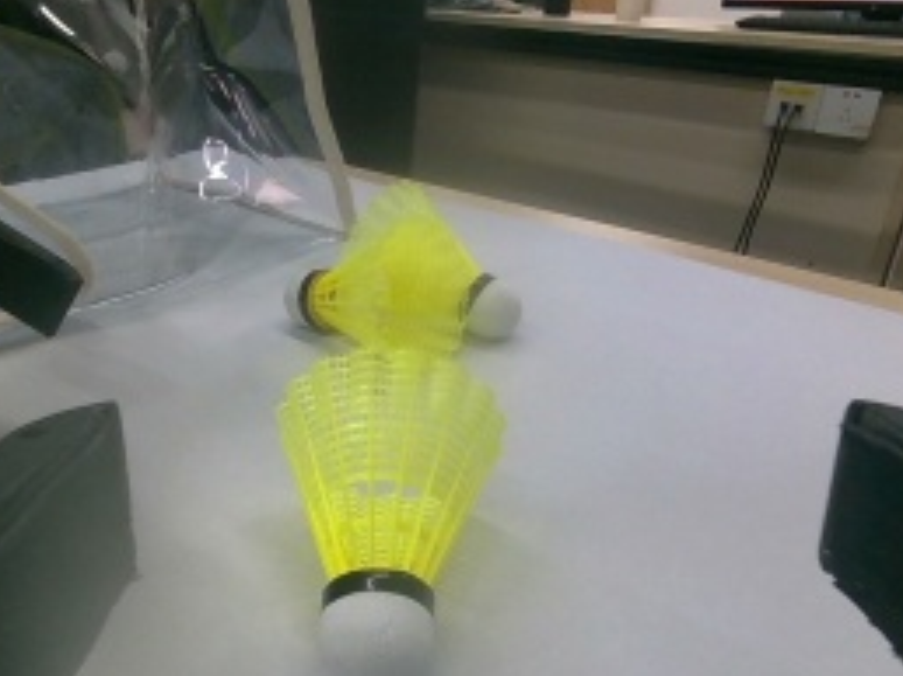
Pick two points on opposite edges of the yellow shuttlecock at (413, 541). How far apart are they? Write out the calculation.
Physical size ≈ 7.7 cm
Edge pixels: (378, 351), (433, 650)
Size in the image = √((433 - 378)² + (650 - 351)²) = 304 px
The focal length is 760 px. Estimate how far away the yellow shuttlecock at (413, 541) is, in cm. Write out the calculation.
Distance from the camera = focal length · physical size / size in the image = 760 · 7.7 / 304 = 19.2 cm
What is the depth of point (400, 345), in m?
0.334
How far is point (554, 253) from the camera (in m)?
0.459
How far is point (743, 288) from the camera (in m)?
0.417
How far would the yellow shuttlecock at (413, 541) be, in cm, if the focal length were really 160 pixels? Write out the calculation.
Distance from the camera = focal length · physical size / size in the image = 160 · 7.7 / 304 = 4.1 cm
